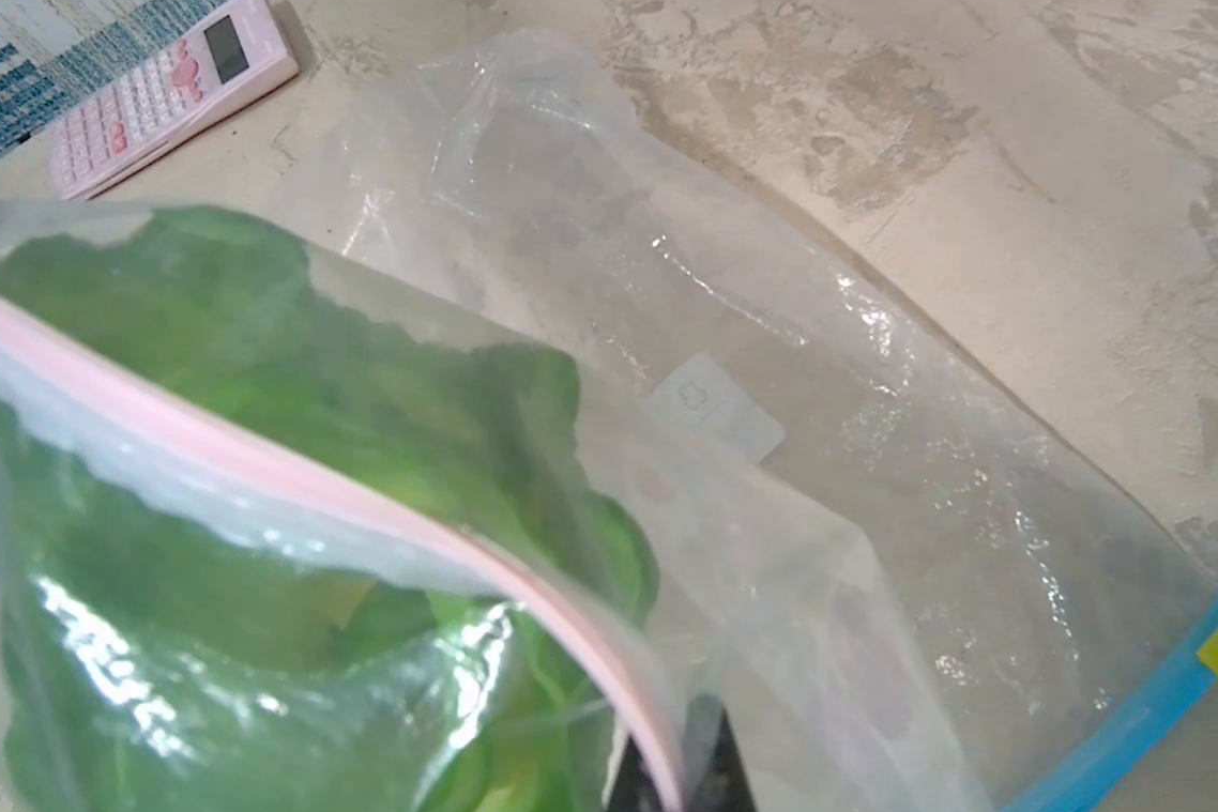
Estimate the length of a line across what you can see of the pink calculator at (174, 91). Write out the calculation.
Real size ≈ 15.6 cm
Edge pixels: (49, 169), (277, 28)
Size in pixels = √((277 − 49)² + (169 − 28)²) = 268 px
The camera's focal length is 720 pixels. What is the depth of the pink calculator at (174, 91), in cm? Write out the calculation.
Depth = focal length × real size ÷ size in pixels = 720 × 15.6 ÷ 268 = 41.9 cm
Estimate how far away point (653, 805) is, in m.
0.077
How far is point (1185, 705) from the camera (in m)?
0.214
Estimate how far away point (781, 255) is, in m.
0.312
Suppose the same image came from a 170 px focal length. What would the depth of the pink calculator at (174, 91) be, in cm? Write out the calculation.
Depth = focal length × real size ÷ size in pixels = 170 × 15.6 ÷ 268 = 9.9 cm
